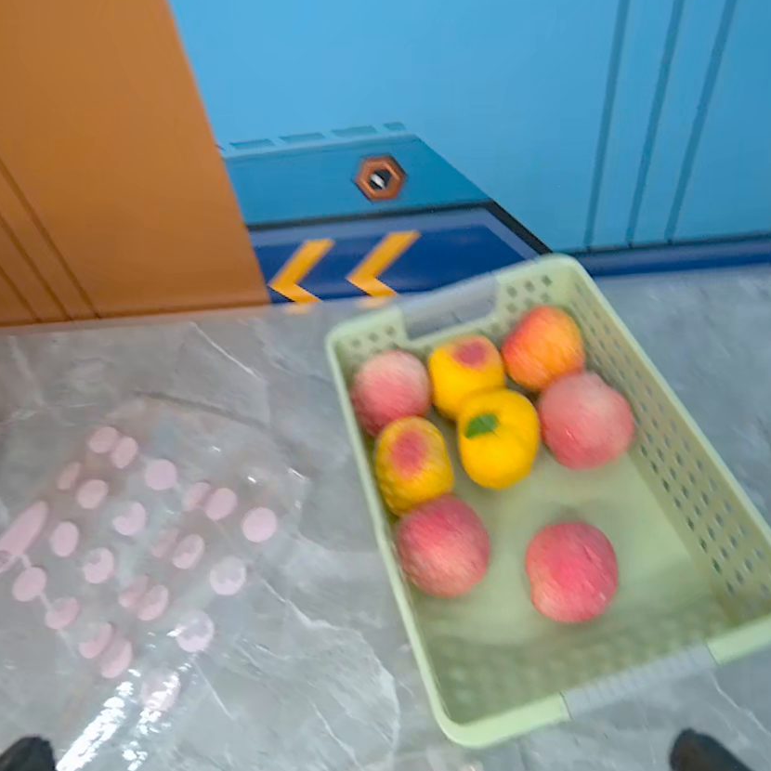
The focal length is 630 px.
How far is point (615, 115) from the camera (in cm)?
50.0
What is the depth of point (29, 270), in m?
0.66
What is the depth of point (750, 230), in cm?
57.5
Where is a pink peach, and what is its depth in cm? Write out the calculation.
Pixel: (570, 557)
Edge pixels: (527, 576), (617, 568)
Span in the image = √((617 − 527)² + (576 − 568)²) = 90 px
True span ≈ 5.4 cm
Distance from the camera = focal length × true span / span in the image = 630 × 5.4 / 90 = 37.8 cm
